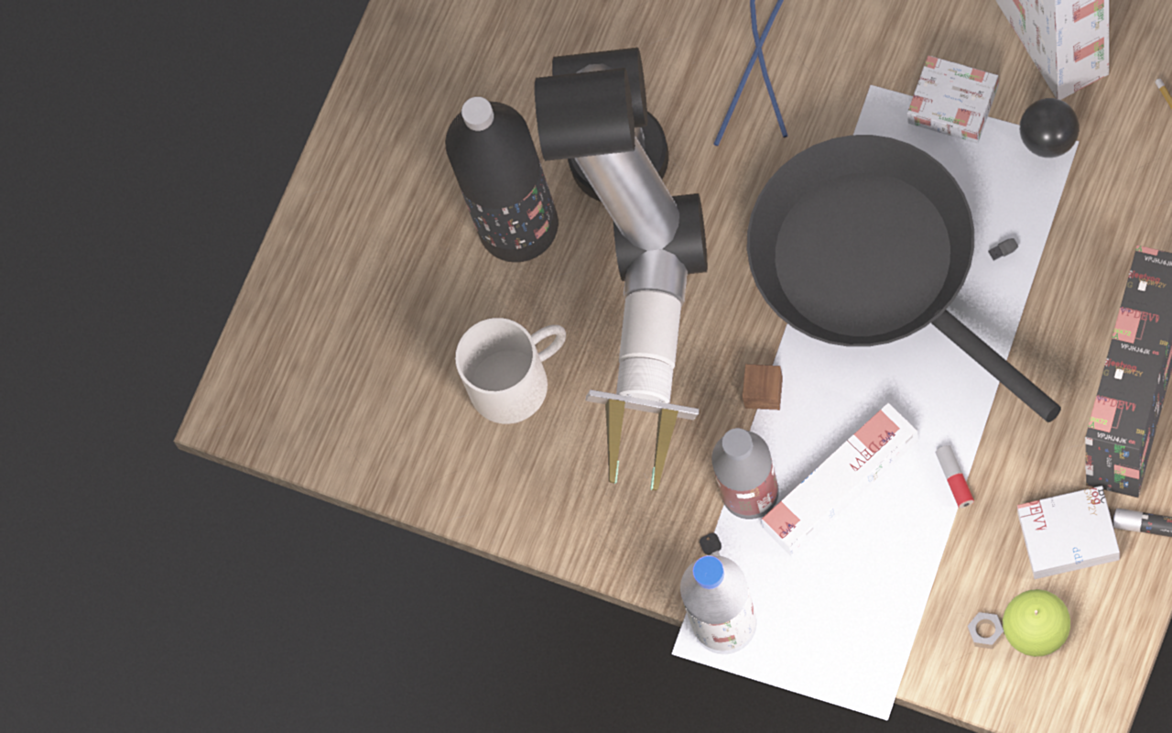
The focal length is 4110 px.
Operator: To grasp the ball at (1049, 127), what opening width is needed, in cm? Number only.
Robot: 6
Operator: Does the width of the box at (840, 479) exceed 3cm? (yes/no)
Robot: Yes.
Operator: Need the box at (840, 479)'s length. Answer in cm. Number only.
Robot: 18
